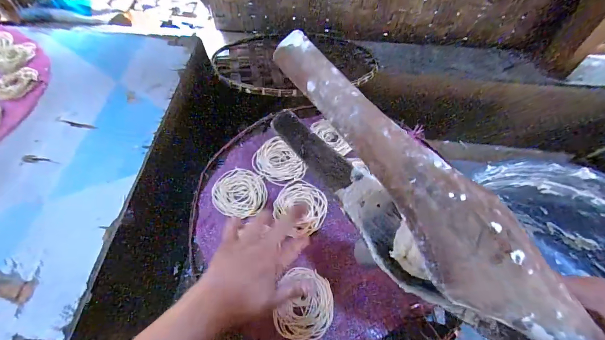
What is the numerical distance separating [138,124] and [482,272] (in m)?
0.483

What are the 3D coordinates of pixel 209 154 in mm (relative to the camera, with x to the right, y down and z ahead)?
(-143, -23, 452)

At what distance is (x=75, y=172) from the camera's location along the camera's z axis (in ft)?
1.370

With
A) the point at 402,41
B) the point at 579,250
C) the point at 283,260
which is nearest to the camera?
the point at 283,260

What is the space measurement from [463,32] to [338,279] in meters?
0.626

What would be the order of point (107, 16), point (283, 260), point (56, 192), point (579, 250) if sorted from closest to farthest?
1. point (283, 260)
2. point (56, 192)
3. point (579, 250)
4. point (107, 16)

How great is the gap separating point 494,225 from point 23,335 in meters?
0.465

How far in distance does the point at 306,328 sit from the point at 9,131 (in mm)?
546

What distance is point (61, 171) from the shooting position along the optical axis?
41.8 cm

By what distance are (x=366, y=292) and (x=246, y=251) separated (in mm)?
159

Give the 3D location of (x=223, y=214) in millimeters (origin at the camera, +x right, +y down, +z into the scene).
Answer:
(-111, 63, 410)

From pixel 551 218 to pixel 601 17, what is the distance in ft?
1.192

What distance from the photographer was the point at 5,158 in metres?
0.432

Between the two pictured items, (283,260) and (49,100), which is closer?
(283,260)

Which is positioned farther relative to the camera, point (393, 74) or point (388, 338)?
point (393, 74)

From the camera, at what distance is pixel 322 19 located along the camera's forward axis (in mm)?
713

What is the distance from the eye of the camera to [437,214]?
0.533 ft

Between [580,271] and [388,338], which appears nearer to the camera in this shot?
[388,338]

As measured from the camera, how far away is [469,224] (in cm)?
16.3

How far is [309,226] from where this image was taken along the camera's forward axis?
402mm

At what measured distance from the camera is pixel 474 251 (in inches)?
6.34

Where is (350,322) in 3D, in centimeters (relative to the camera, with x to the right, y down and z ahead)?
(5.5, 17.8, 34.3)

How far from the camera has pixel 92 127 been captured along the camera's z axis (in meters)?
0.463
